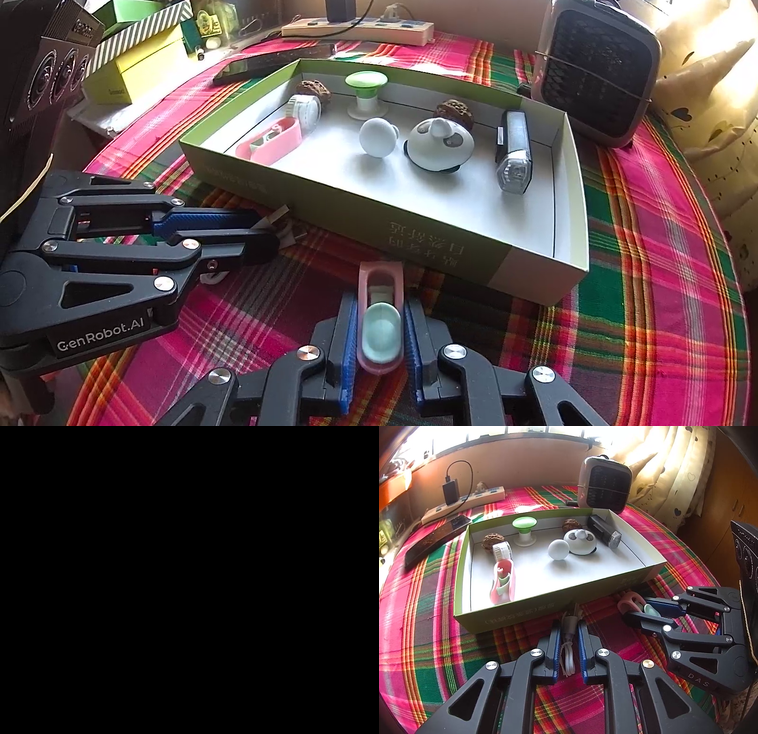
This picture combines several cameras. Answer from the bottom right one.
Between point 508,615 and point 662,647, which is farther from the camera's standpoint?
point 662,647

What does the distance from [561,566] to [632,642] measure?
117mm

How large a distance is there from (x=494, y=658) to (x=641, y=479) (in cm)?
78.7

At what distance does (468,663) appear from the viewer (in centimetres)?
9.3

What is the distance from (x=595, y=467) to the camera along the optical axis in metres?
0.209

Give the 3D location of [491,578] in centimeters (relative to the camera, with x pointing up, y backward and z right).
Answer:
(1.0, -14.8, -8.6)

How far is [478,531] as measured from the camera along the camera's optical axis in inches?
6.68

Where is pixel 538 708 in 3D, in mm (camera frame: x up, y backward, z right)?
(-94, -83, -23)

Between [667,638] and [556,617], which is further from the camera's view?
[556,617]

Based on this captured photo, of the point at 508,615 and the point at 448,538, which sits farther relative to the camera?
the point at 448,538

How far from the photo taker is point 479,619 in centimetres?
9.3

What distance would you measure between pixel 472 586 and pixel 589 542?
15.5cm

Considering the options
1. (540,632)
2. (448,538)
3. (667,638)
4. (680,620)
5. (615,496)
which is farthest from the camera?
(615,496)

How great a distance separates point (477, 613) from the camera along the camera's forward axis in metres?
0.088

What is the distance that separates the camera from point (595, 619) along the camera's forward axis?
0.139m

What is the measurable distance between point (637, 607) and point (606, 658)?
0.252 feet

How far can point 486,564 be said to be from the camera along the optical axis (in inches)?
6.26

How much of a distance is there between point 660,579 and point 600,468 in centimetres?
23.5

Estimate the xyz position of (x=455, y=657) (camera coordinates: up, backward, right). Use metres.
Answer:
(-0.065, -0.092, -0.103)

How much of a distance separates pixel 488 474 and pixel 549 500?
273 mm

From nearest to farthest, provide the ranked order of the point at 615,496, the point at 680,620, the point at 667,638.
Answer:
the point at 667,638, the point at 680,620, the point at 615,496

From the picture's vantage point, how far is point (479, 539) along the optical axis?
18.0 centimetres

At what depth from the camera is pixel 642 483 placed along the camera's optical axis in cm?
48.1
